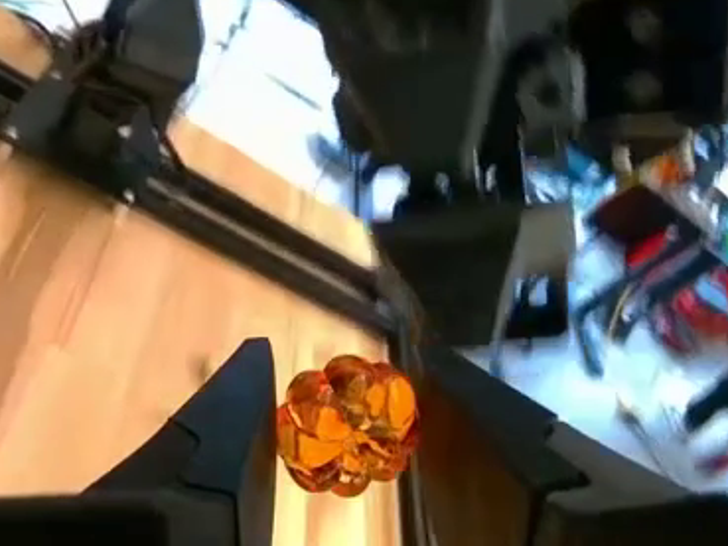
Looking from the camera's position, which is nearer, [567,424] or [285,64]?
[567,424]

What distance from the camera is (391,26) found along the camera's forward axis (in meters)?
0.143

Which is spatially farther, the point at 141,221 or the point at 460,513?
the point at 141,221

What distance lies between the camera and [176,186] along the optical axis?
595 millimetres

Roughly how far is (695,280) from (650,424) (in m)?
0.754

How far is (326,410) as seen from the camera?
95 millimetres

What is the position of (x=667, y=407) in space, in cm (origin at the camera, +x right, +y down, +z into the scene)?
(151.6, 67.4, 339.4)

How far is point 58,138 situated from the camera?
20.18 inches

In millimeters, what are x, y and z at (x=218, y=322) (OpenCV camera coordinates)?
(-127, 42, 543)

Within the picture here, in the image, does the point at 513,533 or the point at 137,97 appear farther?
the point at 137,97

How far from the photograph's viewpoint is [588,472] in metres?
0.066

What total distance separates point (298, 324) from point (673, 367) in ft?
12.043

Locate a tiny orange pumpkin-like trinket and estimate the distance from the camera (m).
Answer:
(348,426), 0.093 m

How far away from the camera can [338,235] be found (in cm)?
74.2

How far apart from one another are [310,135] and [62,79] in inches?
86.85

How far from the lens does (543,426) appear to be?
0.250ft

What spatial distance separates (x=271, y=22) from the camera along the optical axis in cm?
312.8

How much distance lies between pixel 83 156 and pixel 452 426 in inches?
20.57
